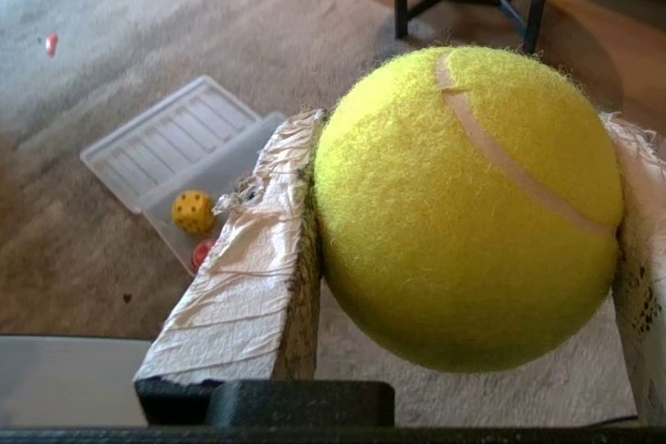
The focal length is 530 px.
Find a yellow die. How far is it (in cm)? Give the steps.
Location: (192, 205)
Edges: (193, 190), (193, 234)
Size in pixels = 234 - 190 = 44 px
Physical size: about 7.0 cm
Distance = focal length * physical size / size in pixels = 530 * 7.0 / 44 = 84.3 cm
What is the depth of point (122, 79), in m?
1.063
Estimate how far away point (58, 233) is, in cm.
85.5
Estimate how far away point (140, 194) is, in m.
0.896
